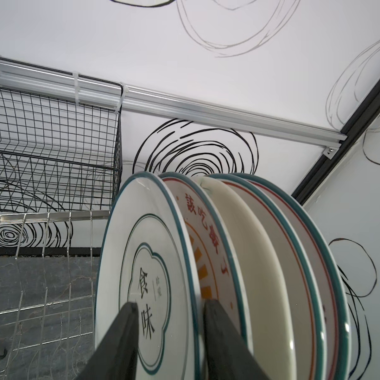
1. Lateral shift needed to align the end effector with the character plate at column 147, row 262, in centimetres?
From here, 1.5 cm left.
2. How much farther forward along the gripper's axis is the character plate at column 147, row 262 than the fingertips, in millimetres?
That'd be 47 mm.
